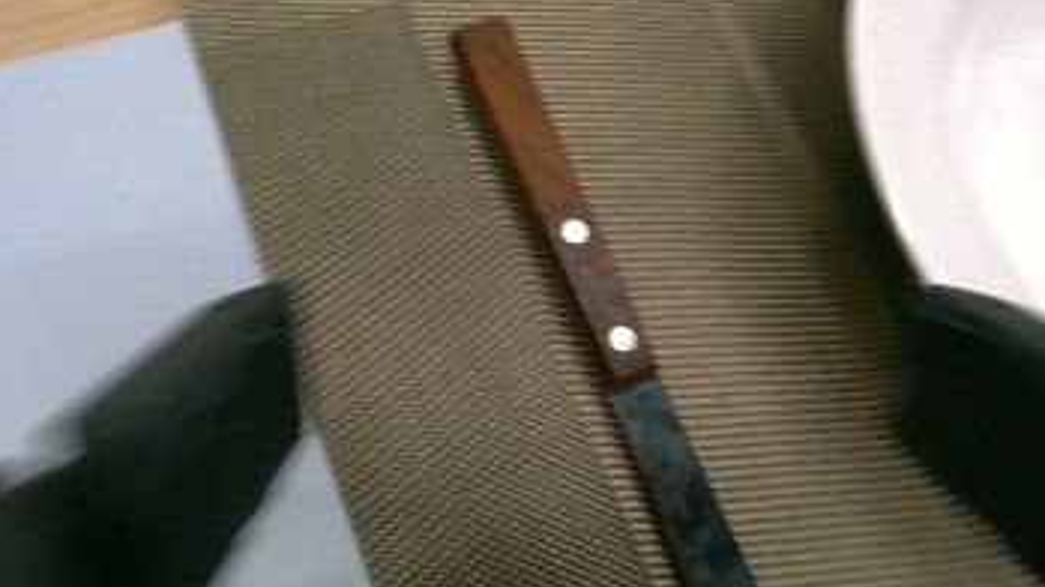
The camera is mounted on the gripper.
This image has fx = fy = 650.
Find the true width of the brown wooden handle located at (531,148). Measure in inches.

approx. 0.5 in

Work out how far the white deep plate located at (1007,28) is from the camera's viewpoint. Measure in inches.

approx. 7.2 in

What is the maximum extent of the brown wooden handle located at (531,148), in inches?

approx. 3.9 in

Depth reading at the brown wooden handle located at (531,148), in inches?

approx. 6.3 in

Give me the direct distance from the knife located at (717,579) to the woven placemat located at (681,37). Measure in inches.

approx. 5.7 in

